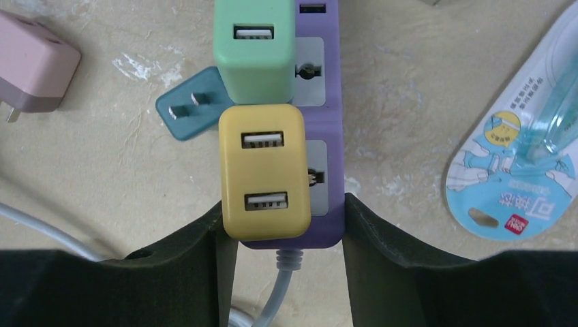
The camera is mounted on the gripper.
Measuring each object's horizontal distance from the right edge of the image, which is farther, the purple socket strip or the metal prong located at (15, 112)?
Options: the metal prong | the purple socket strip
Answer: the metal prong
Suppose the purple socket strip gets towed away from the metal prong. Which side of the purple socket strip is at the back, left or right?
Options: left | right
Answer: left
